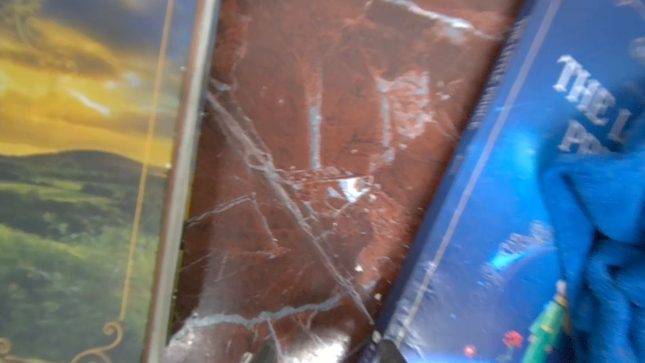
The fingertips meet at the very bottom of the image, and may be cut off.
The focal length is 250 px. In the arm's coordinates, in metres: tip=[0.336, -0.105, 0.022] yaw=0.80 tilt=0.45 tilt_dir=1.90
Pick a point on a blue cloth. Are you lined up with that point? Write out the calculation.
Blue cloth: at (610, 194)
Going straight down, the gripper lands at: (321, 333)
Gap right in the image ≈ 0.115 m
Gap up in the image ≈ 0.056 m
Image right, in the arm's axes = (cos(yaw), sin(yaw)) = (cos(0.80), sin(0.80)) = (0.697, 0.717)
Image up, in the arm's axes = (-sin(yaw), cos(yaw)) = (-0.717, 0.697)
Move = gap right · image right + gap up · image up = 0.115 · (0.697, 0.717) + 0.056 · (-0.717, 0.697) = (0.040, 0.121) m
New position = tip + move = (0.336, -0.105) + (0.040, 0.121) = (0.376, 0.016) m
Length of the move = √(0.040² + 0.121²) = 0.127 m
Lined up (within 0.02 m)? 0.127 ≥ 0.02, so no
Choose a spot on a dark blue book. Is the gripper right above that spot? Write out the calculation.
Dark blue book: at (474, 319)
Going straight down, the gripper lands at: (321, 333)
Gap right in the image ≈ 0.069 m
Gap up in the image ≈ 0.004 m
Image right, in the arm's axes = (cos(yaw), sin(yaw)) = (cos(0.80), sin(0.80)) = (0.697, 0.717)
Image up, in the arm's axes = (-sin(yaw), cos(yaw)) = (-0.717, 0.697)
Move = gap right · image right + gap up · image up = 0.069 · (0.697, 0.717) + 0.004 · (-0.717, 0.697) = (0.045, 0.052) m
New position = tip + move = (0.336, -0.105) + (0.045, 0.052) = (0.381, -0.053) m
Length of the move = √(0.045² + 0.052²) = 0.069 m
Lined up (within 0.02 m)? 0.069 ≥ 0.02, so no
